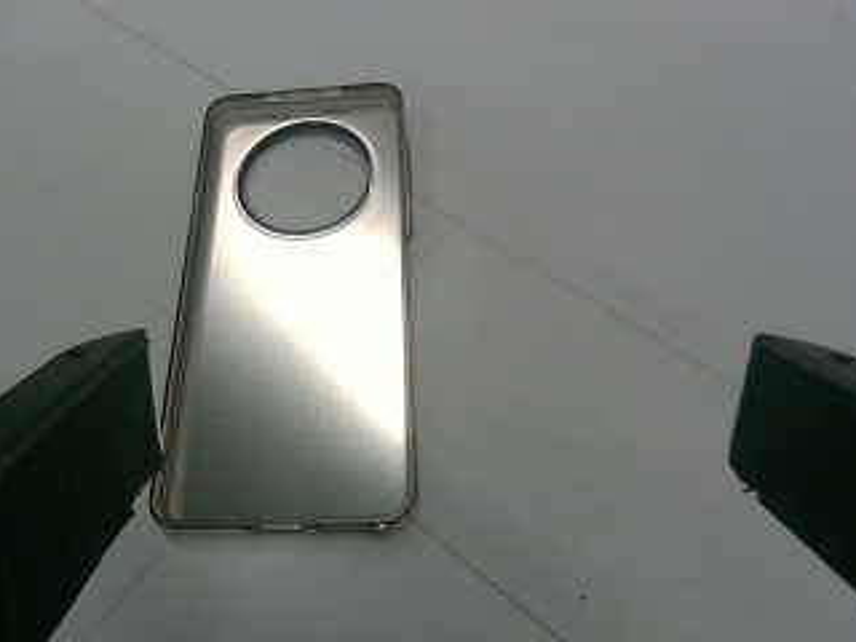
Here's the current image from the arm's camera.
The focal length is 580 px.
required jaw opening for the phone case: 3.2 inches
